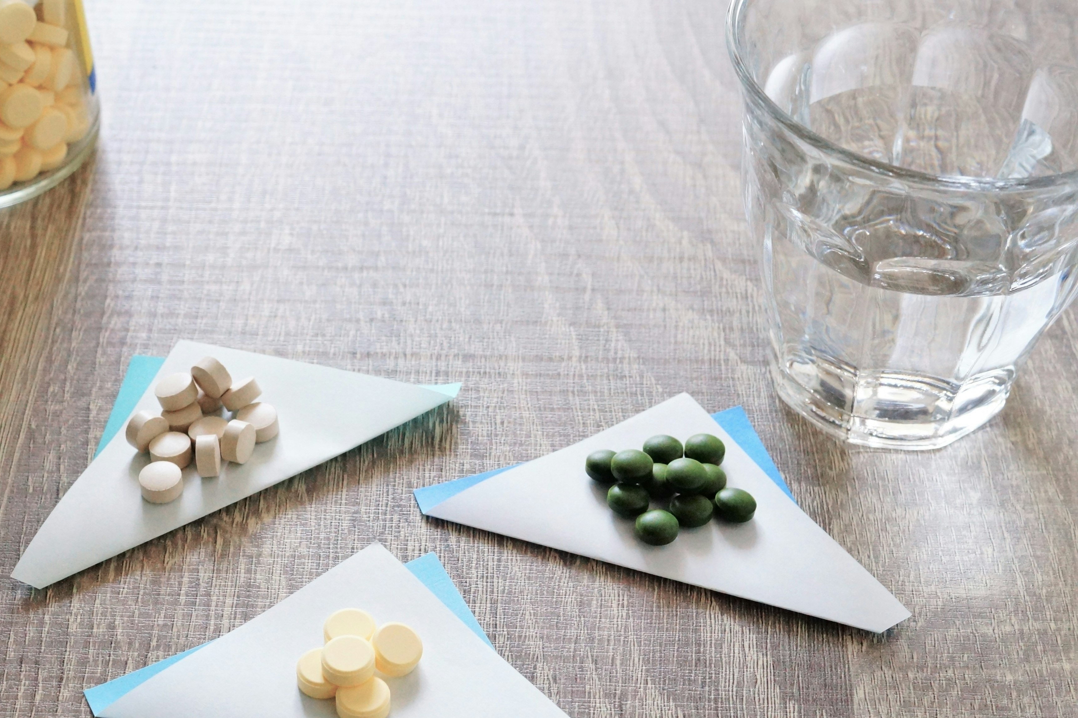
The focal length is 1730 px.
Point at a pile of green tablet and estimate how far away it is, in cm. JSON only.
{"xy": [671, 484], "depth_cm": 37.1}
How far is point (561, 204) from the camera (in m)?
0.459
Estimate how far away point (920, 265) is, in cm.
37.1
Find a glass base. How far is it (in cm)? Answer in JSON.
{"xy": [888, 403], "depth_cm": 39.2}
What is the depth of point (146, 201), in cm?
45.6
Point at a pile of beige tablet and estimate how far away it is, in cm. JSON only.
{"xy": [198, 427], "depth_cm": 38.6}
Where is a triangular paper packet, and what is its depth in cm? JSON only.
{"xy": [694, 556], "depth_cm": 36.6}
